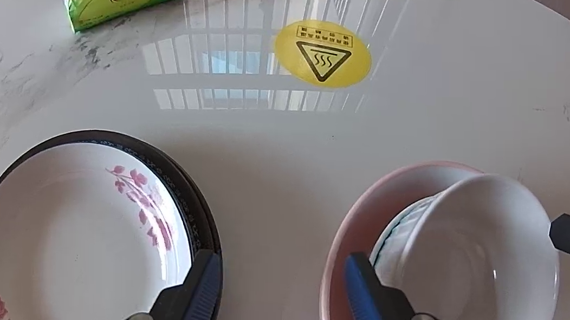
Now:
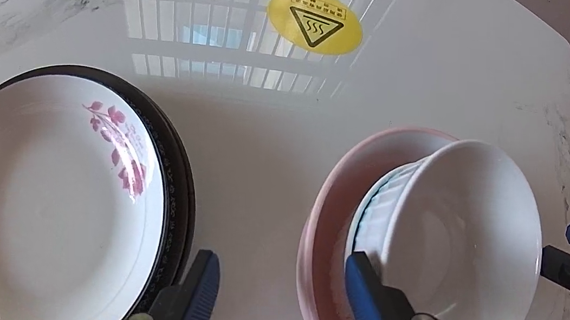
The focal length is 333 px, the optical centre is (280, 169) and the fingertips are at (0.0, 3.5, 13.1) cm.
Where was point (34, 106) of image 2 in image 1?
[60, 174]
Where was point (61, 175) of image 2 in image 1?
[93, 235]
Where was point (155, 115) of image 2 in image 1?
[175, 173]
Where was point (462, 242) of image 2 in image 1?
[482, 268]
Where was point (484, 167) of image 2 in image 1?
[498, 196]
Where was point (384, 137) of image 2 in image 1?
[401, 175]
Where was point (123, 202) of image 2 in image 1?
[153, 258]
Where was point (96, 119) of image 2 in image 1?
[120, 182]
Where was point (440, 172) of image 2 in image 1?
[455, 204]
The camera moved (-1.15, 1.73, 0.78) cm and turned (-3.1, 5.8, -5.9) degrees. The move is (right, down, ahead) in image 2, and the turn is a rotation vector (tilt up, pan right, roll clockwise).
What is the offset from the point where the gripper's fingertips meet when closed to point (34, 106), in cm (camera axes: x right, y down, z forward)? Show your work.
In image 1: (60, 174)
Lens distortion: too large to triangulate
Depth ~ 17.4 cm
Right of the camera ~ -16.4 cm
Down from the camera ~ -4.2 cm
From the fingertips = (right, down, depth) - fingertips = (-16.4, -4.2, 17.4) - (0.0, 3.5, 13.1) = (-16.4, -7.7, 4.3) cm
Between the fingers? no
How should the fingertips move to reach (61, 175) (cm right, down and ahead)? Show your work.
In image 1: (93, 235)
Lens distortion: too large to triangulate
Depth ~ 18.3 cm
Right of the camera ~ -14.3 cm
Down from the camera ~ 0.4 cm
From the fingertips = (right, down, depth) - fingertips = (-14.3, 0.4, 18.3) - (0.0, 3.5, 13.1) = (-14.3, -3.1, 5.2) cm
Between the fingers? no
